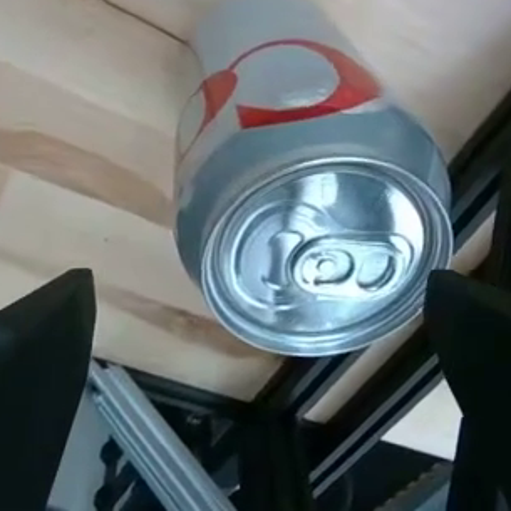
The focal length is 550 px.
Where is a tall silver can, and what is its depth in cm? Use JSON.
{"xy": [314, 233], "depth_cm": 11.4}
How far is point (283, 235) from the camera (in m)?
0.11
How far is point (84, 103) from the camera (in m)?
0.22
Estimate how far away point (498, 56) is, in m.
0.21
